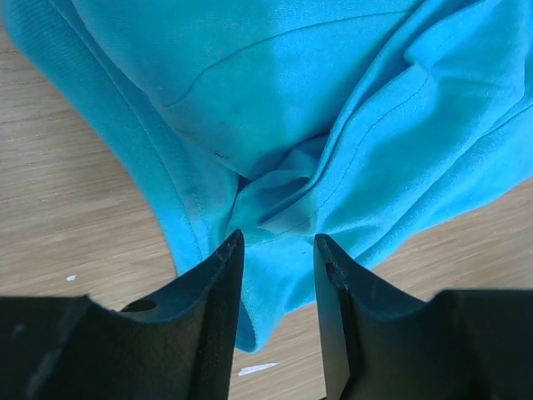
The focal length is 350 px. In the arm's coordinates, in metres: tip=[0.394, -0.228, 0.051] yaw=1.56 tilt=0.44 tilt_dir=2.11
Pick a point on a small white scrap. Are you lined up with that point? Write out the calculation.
Small white scrap: pixel (247, 370)
Where the gripper would land: (273, 223)
Error right in the picture ≈ -0.014 m
Error up in the picture ≈ -0.192 m
Picture right, in the arm's axes = (cos(yaw), sin(yaw)) = (cos(1.56), sin(1.56)) = (0.011, 1.000)
Picture up, in the arm's axes = (-sin(yaw), cos(yaw)) = (-1.000, 0.011)
Move = error right × picture right + error up × picture up = -0.014 × (0.011, 1.000) + (-0.192) × (-1.000, 0.011) = (0.192, -0.016) m
New position = tip + move = (0.394, -0.228) + (0.192, -0.016) = (0.586, -0.244) m
Length of the move = √(0.192² + (-0.016)²) = 0.193 m
Lined up (within 0.02 m)? 0.193 ≥ 0.02, so no
